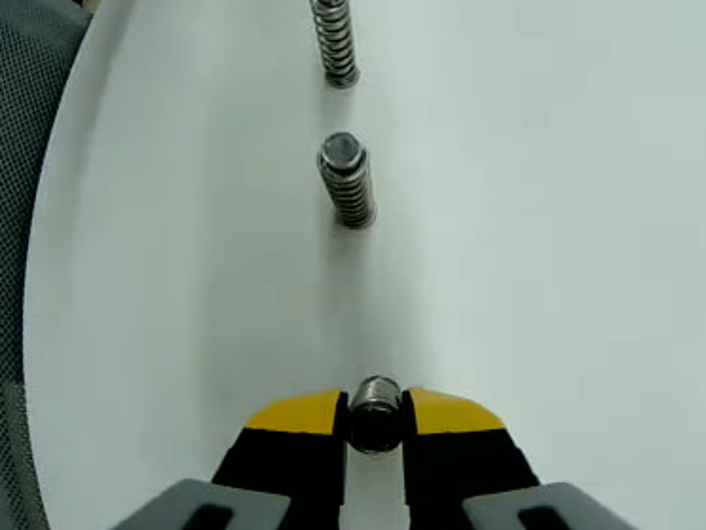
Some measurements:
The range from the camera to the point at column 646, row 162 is 15.9 cm.
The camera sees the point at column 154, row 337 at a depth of 16.4 cm.
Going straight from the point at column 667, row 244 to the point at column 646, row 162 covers 4.4 cm.
